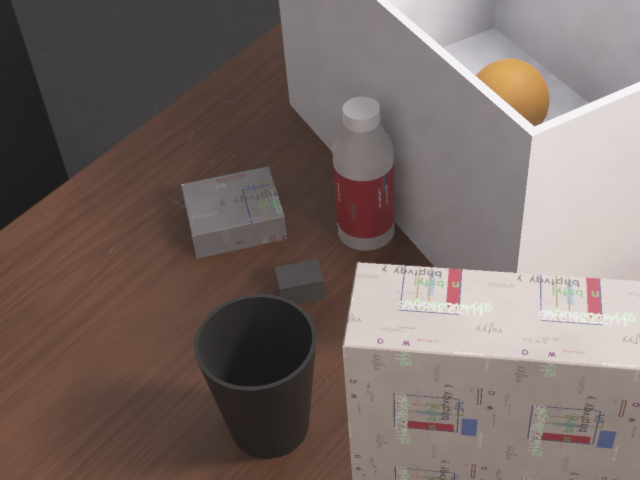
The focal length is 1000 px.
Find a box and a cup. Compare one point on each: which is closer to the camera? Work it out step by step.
Box: pixel (234, 212), depth ~ 88.9 cm
Cup: pixel (260, 357), depth ~ 75.5 cm
Compare the depths: 75.5 < 88.9
Answer: cup
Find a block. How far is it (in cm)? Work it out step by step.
Pixel: (300, 282)
Edges: (277, 287), (322, 278)
Size in pixels = sqrt((322 - 277)**2 + (287 - 278)**2) = 46 px
True size ~ 3.8 cm
Distance = focal length * true size / size in pixels = 1000 * 3.8 / 46 = 82.6 cm
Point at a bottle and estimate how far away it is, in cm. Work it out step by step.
Pixel: (364, 177)
Edges: (334, 175), (393, 171)
Size in pixels = sqrt((393 - 334)**2 + (175 - 171)**2) = 59 px
True size ~ 5.0 cm
Distance = focal length * true size / size in pixels = 1000 * 5.0 / 59 = 84.7 cm
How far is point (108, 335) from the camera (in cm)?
83.6
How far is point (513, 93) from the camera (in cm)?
91.8
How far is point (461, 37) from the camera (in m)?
1.096
